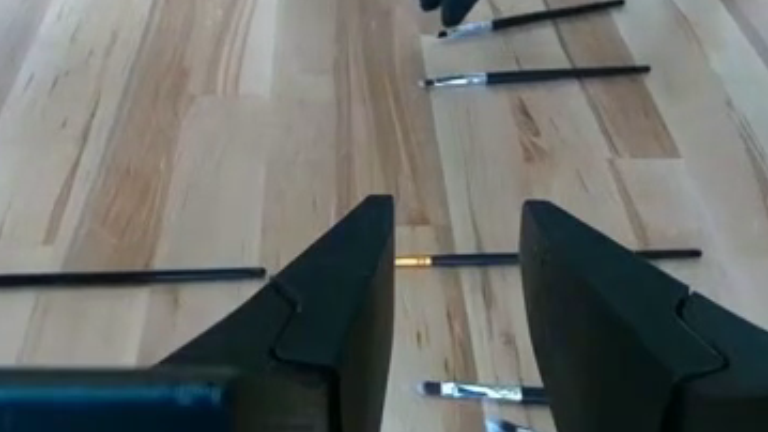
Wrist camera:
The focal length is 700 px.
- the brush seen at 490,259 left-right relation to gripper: right
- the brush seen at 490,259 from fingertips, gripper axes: right: 3.0 cm; down: 11.0 cm; forward: 17.5 cm
